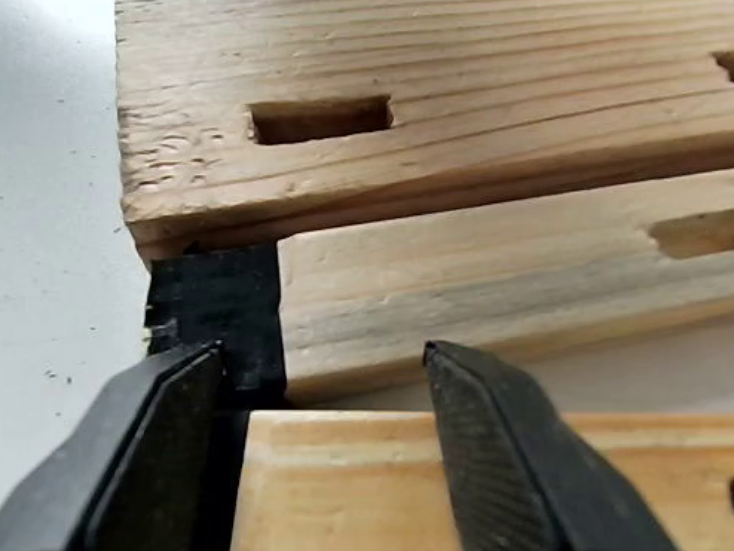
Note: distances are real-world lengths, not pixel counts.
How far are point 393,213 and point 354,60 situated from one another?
50 mm

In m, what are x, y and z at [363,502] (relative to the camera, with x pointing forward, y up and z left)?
(0.077, -0.041, 0.001)

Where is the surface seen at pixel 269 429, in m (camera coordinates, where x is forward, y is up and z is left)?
(0.084, -0.030, 0.019)

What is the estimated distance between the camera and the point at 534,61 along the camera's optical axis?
0.468ft

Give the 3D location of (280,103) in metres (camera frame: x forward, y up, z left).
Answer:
(0.125, 0.045, 0.023)

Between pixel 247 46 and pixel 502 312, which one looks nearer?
pixel 502 312

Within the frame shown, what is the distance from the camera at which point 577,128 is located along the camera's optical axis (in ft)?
0.422

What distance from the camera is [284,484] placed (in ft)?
0.257

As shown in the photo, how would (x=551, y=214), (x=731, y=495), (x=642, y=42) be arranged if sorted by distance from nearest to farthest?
(x=731, y=495)
(x=551, y=214)
(x=642, y=42)

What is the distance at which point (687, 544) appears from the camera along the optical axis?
3.19 inches

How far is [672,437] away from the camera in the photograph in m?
0.092

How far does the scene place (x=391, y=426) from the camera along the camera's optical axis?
0.283 feet

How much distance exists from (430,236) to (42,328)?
0.098 meters

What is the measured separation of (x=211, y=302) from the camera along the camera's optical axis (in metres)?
0.100

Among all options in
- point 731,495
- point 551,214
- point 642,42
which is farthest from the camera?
point 642,42

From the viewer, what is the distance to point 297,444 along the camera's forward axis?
8.3 cm

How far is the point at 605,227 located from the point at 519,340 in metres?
0.039

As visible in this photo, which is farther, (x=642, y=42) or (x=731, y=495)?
(x=642, y=42)

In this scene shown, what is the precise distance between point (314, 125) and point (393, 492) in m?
0.097

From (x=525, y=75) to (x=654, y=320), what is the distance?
0.077 metres

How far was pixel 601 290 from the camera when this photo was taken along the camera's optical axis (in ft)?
0.350

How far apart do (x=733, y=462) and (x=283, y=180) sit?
113 millimetres

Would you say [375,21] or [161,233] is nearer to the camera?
[161,233]
